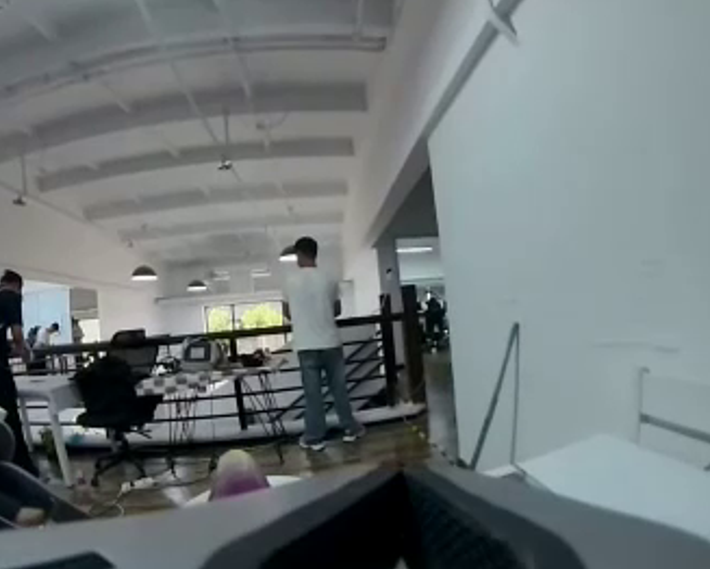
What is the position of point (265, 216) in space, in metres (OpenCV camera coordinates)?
(-1.632, -1.242, 5.943)

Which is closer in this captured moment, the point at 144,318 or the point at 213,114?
the point at 213,114

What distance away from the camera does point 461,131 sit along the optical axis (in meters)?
1.507

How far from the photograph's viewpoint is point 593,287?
74.3 centimetres

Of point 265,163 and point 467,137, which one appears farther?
point 265,163

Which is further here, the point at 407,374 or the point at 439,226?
the point at 407,374

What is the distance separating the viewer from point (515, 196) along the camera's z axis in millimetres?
1097

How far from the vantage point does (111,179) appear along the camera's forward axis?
16.296ft

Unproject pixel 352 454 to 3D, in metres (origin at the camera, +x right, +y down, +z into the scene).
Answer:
(-0.041, 1.249, 2.247)

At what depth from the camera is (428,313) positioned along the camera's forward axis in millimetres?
5007

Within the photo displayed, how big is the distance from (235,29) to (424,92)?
5.468ft

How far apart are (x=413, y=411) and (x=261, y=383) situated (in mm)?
1356

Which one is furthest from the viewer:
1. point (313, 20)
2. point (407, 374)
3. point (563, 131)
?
point (407, 374)

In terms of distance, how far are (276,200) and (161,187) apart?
2085mm

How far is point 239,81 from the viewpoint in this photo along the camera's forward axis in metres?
3.414

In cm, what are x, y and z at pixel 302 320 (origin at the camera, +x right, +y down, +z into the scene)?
(-40.0, 27.2, 250.6)

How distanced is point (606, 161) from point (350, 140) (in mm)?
4921

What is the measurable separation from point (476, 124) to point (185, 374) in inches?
93.04

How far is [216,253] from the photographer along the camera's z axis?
5698 mm

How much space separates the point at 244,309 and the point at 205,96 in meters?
3.352

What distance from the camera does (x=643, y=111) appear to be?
522 mm

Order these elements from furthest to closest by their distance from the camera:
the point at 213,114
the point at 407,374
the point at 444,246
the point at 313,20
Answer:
1. the point at 213,114
2. the point at 407,374
3. the point at 313,20
4. the point at 444,246

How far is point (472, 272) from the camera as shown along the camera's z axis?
1.516 metres
